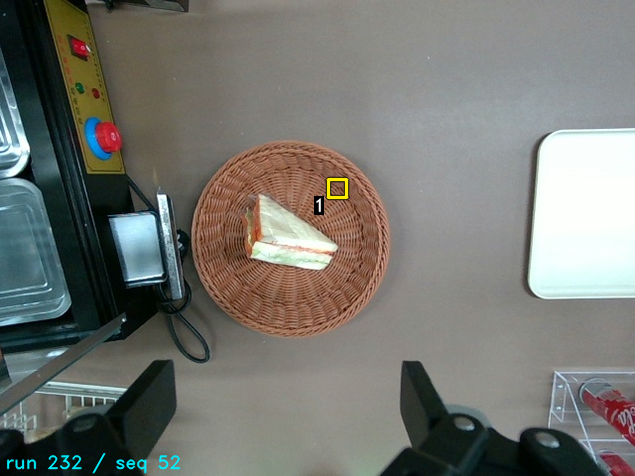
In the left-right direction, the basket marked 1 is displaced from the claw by 0.04 meters to the right.
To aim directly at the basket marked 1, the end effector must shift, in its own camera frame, up.
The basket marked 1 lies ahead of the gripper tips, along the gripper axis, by 0.44 meters.
